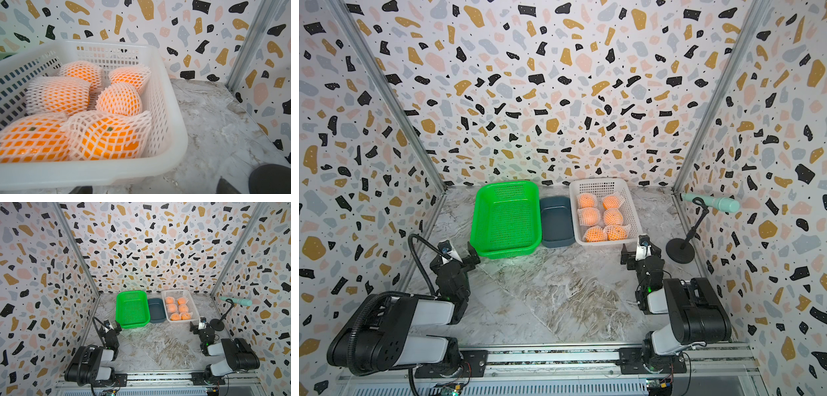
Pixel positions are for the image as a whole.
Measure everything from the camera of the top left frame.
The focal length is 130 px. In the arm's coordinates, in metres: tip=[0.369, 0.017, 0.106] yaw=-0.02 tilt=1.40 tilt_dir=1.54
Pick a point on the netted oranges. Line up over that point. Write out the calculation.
Netted oranges: at (118, 100)
Going straight down, the gripper lands at: (155, 186)
Offset right in the picture ≈ -0.063 m
Offset up in the picture ≈ 0.147 m
Picture right, in the arm's axes = (cos(yaw), sin(yaw)) = (cos(-0.02), sin(-0.02)) = (1.000, -0.020)
Picture up, in the arm's axes = (-sin(yaw), cos(yaw)) = (0.020, 1.000)
Move = offset right · picture right + offset up · picture up = -0.063 · (1.000, -0.020) + 0.147 · (0.020, 1.000) = (-0.060, 0.148) m
New position = tip + move = (0.369, 0.017) + (-0.060, 0.148) = (0.309, 0.165) m
Distance to move = √((-0.060)² + 0.148²) = 0.160 m
Already lined up (within 0.02 m)? 0.160 ≥ 0.02, so no
